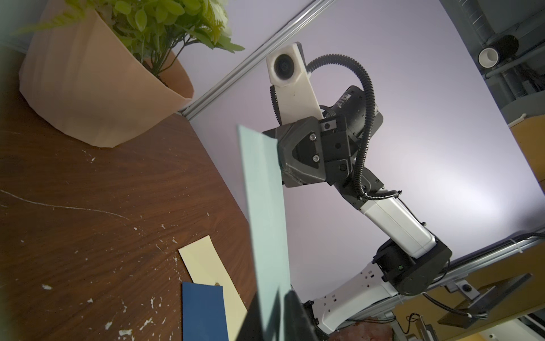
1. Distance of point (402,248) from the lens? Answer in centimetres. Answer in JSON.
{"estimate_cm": 36.3}
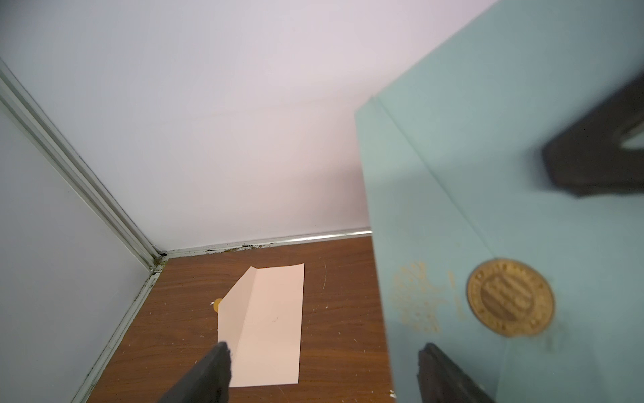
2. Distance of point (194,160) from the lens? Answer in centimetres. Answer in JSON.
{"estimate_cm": 44.5}
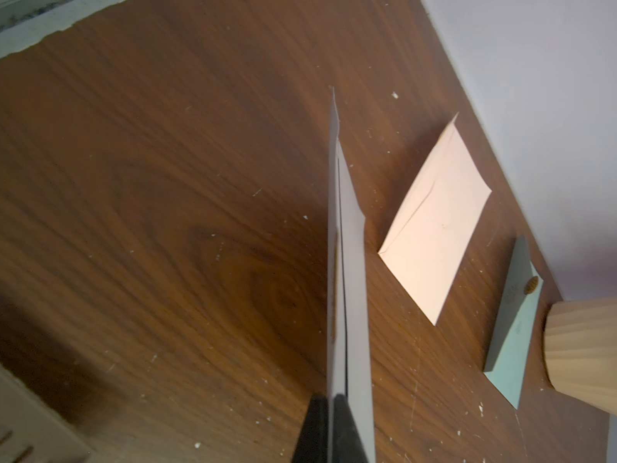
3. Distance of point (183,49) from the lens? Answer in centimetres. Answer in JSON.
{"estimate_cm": 18.5}
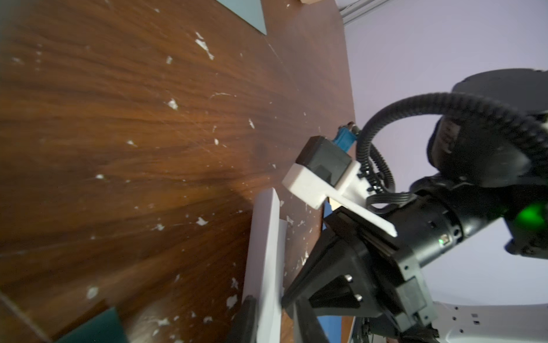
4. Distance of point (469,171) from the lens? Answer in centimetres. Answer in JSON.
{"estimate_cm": 13.3}
